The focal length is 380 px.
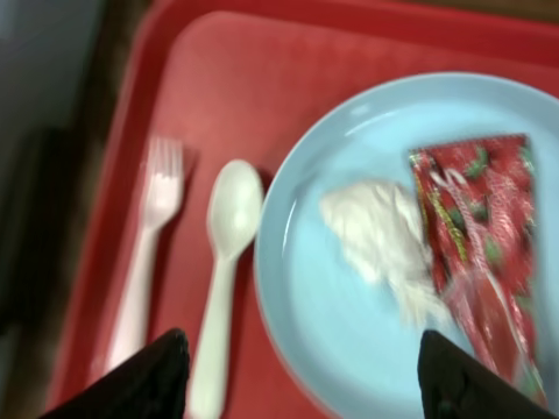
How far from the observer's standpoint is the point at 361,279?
20.9cm

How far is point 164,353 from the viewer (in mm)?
81

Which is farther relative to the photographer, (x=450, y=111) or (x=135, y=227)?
(x=135, y=227)

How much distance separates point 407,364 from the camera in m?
0.202

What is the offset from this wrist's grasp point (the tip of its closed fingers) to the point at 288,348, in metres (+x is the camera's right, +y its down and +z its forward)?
(-0.001, 0.043, 0.116)

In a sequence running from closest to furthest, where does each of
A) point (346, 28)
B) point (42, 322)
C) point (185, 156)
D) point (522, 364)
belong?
point (522, 364) → point (346, 28) → point (185, 156) → point (42, 322)

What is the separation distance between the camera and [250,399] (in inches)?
9.05

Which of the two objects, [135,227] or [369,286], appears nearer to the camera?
[369,286]

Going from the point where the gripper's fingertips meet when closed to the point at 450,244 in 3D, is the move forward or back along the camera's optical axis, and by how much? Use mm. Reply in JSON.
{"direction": "forward", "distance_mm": 96}

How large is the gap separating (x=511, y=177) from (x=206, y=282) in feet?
0.598

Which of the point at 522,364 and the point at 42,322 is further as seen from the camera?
the point at 42,322

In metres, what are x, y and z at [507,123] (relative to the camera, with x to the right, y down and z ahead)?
(0.112, -0.042, 0.178)

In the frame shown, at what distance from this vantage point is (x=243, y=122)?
235mm

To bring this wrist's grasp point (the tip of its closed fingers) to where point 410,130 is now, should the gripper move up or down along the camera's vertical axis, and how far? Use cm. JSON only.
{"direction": "up", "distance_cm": 7.6}

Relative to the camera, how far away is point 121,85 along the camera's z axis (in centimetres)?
26.3

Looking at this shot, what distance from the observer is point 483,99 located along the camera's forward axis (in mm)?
179

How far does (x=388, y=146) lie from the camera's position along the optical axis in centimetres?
20.0

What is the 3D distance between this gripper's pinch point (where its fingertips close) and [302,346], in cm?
12.5

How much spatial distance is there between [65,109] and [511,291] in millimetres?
297

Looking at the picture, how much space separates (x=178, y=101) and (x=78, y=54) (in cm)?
8.0

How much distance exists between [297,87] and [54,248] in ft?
0.668

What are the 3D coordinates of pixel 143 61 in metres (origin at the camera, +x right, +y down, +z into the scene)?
(-0.086, -0.094, 0.244)

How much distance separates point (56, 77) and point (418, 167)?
23.5 cm

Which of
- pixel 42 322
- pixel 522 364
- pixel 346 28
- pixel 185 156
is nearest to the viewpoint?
pixel 522 364

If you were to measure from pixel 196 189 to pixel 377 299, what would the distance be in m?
0.129

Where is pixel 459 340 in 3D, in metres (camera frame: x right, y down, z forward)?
(0.095, 0.070, 0.194)

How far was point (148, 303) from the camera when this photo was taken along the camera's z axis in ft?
0.815
